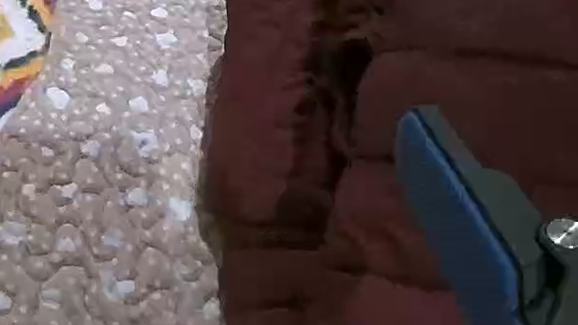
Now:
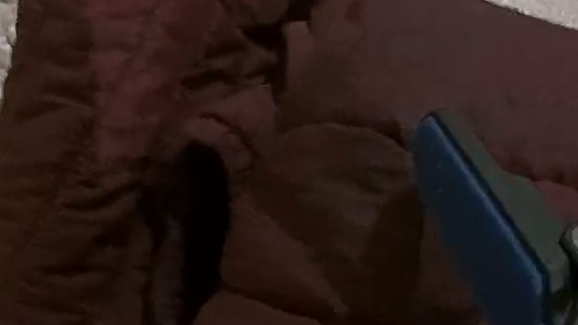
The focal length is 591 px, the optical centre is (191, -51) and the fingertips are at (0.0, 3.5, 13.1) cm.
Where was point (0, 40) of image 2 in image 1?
[205, 33]
